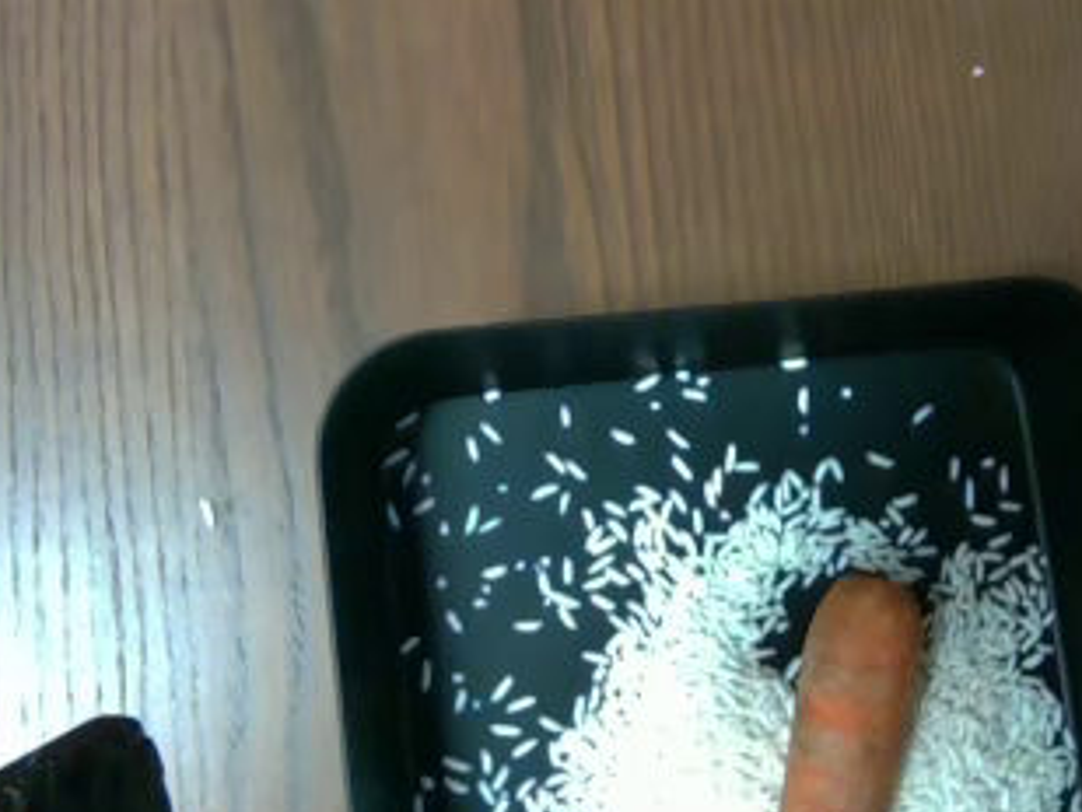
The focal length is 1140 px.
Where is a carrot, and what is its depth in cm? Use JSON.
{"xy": [866, 631], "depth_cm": 26.5}
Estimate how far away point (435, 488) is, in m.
0.275
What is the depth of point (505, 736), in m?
0.271
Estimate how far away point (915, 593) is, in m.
0.292
